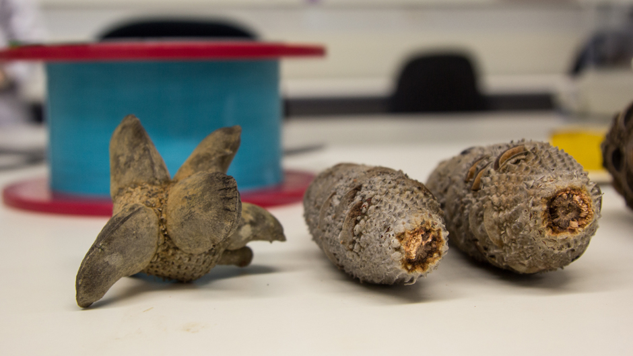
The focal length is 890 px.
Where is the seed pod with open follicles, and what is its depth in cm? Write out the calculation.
Pixel: (170, 214)
Endpoints: (77, 272), (235, 184)
Apparent size = √((235 − 77)² + (272 − 184)²) = 181 px
Physical size ≈ 10.5 cm
Depth = focal length × physical size ÷ apparent size = 890 × 10.5 ÷ 181 = 51.6 cm
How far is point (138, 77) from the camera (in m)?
0.726
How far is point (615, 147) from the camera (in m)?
0.633
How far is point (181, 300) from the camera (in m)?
0.515
